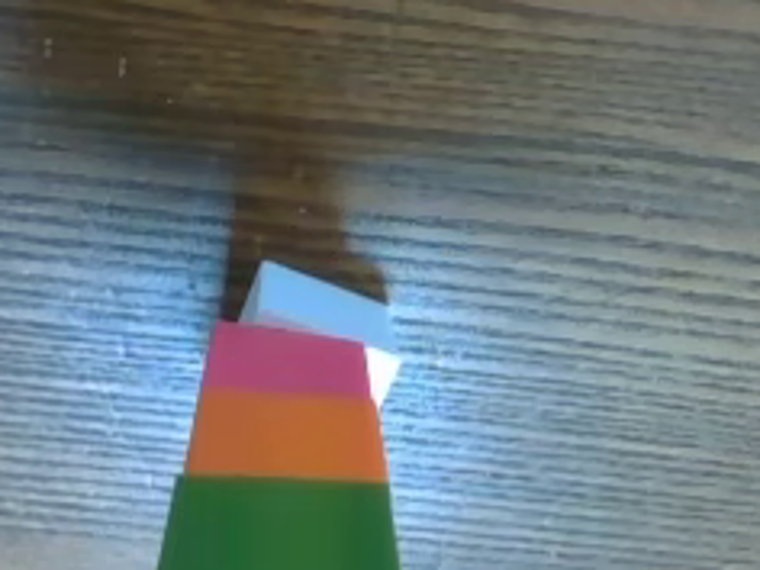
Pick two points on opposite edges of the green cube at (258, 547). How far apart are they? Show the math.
True span ≈ 2.5 cm
Endpoints: (163, 550), (395, 544)
Span in the image = √((395 - 163)² + (550 - 544)²) = 232 px
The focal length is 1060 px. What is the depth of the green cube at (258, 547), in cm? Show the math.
Depth = focal length × true span / span in the image = 1060 × 2.5 / 232 = 11.4 cm
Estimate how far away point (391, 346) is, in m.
0.195
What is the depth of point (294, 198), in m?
0.193
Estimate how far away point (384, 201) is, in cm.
19.3
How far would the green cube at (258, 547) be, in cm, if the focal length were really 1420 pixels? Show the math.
Depth = focal length × true span / span in the image = 1420 × 2.5 / 232 = 15.3 cm
